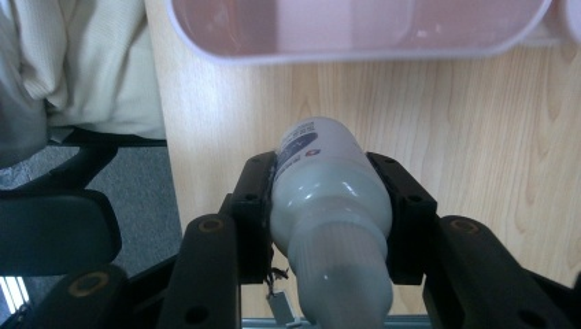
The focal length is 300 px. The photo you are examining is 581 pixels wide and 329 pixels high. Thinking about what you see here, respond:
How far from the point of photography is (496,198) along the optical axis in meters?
0.294

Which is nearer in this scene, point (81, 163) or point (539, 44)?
point (539, 44)

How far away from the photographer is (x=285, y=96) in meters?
0.258

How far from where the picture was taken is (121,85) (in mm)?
288

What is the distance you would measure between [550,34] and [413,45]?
11.2cm

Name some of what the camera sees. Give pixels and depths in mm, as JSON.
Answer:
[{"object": "dark label", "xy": [299, 144], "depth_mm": 95}]

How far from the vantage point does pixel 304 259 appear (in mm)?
63

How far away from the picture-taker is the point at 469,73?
252mm

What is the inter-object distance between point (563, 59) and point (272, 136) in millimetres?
255

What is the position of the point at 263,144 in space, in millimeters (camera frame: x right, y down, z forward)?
(-23, -19, 271)

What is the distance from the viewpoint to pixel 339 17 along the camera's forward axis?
23.3cm

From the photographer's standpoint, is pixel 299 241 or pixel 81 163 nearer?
pixel 299 241

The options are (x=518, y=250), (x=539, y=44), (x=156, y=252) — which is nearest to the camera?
(x=539, y=44)

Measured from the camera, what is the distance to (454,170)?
28.3cm

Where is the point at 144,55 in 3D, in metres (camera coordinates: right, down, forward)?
(-0.136, -0.103, 0.277)

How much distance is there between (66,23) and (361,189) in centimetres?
30.8

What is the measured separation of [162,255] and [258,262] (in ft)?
3.513

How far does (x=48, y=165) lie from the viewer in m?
0.897
